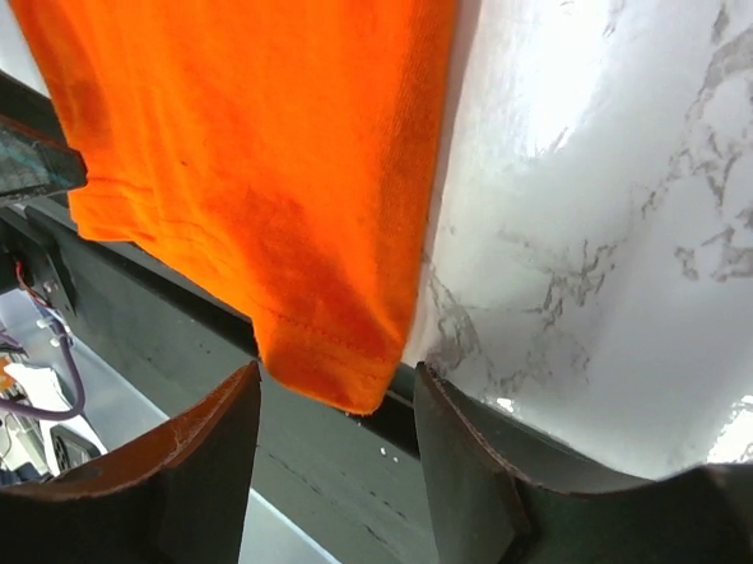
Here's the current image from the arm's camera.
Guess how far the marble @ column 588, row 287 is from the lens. around 10.3 centimetres
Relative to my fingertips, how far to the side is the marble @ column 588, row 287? right by 5.3 centimetres
